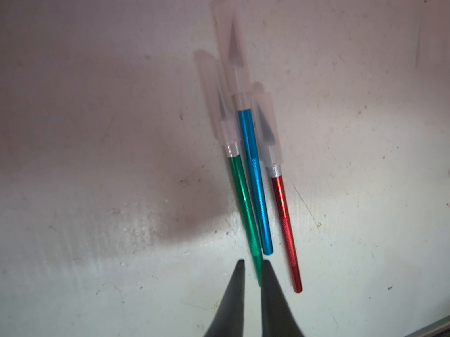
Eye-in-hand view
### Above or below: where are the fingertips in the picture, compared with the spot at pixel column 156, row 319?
Above.

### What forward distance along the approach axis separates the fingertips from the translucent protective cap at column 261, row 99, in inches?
About 2.0in.

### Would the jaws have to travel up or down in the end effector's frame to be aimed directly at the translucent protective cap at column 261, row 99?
Up.

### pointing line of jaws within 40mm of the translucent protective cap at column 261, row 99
Nope

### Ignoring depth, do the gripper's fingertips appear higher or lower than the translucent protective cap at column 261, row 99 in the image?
Lower.

